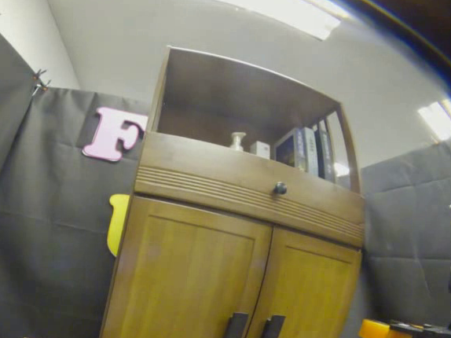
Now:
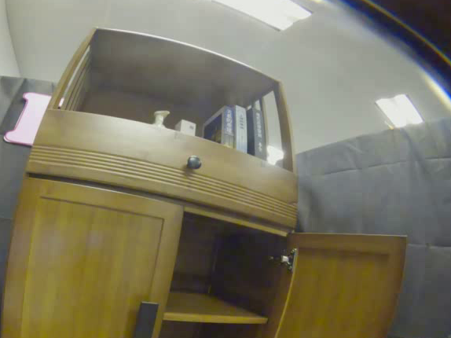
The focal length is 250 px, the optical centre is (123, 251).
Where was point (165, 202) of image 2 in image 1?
[256, 224]
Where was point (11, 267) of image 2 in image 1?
[118, 278]
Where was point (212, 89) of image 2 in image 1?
[278, 109]
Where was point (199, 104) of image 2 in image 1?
[264, 123]
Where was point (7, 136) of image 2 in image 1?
[85, 150]
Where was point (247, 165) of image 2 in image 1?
[323, 189]
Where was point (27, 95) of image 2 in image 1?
[101, 110]
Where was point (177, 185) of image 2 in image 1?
[266, 208]
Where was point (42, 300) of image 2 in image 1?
[144, 309]
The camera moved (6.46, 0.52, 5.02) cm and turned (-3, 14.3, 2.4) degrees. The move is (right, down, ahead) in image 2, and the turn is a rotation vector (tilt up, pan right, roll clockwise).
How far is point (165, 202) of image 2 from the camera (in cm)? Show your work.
In image 1: (256, 224)
Lens distortion: too large to triangulate
Estimated depth ≈ 42.2 cm
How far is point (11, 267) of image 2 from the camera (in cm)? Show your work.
In image 1: (118, 278)
Lens distortion: too large to triangulate
Estimated depth ≈ 37.3 cm
